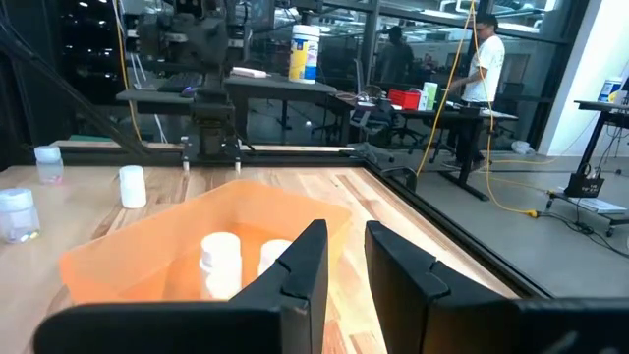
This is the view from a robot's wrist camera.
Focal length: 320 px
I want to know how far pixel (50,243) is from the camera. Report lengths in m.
0.38 m

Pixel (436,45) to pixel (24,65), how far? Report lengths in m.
3.78 m

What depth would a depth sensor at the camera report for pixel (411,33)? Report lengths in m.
3.55 m

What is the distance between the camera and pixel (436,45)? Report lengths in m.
3.58 m

